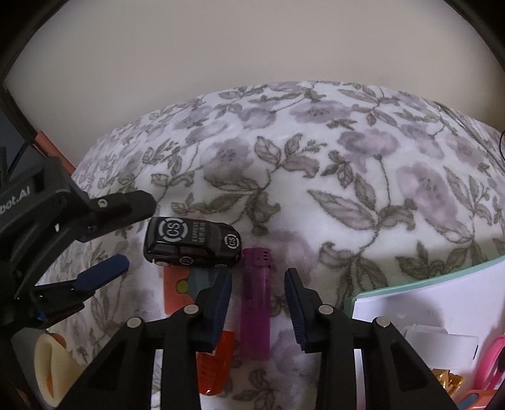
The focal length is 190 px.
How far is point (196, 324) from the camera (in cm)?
7.3
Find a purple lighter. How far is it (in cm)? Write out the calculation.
Location: (255, 302)
Edge pixels: (240, 303), (271, 304)
Apparent size = sqrt((271 - 240)^2 + (304 - 303)^2) = 31 px
Actual size ≈ 2.0 cm
Distance from the camera = focal length * actual size / apparent size = 190 * 2.0 / 31 = 12.3 cm
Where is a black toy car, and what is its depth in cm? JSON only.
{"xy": [191, 243], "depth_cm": 11.9}
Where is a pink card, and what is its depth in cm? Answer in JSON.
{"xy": [177, 295], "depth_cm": 12.7}
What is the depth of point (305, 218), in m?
0.15
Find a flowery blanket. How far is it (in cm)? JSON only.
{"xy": [347, 176], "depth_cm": 15.4}
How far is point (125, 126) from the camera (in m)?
0.43
